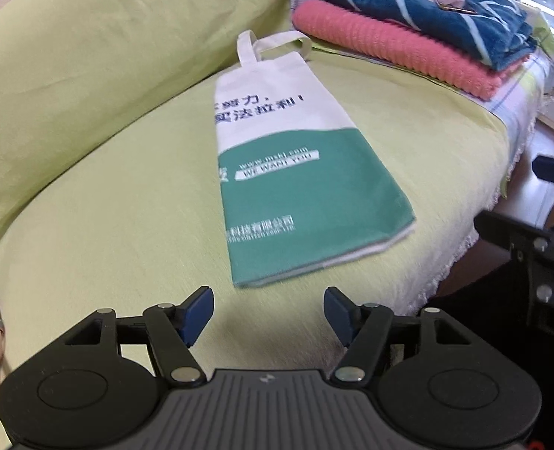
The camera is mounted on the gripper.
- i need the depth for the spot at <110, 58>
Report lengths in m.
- That's 0.391 m.
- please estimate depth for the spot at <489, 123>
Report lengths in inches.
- Looks like 12.9 in.
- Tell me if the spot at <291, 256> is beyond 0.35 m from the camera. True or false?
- False.
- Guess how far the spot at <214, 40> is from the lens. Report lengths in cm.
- The camera is 50.0 cm from the spot at <214, 40>.
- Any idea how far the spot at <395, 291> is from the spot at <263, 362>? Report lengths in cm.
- It comes to 13.0 cm.
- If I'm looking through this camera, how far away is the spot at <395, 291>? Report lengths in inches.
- The spot at <395, 291> sits about 9.0 in away.
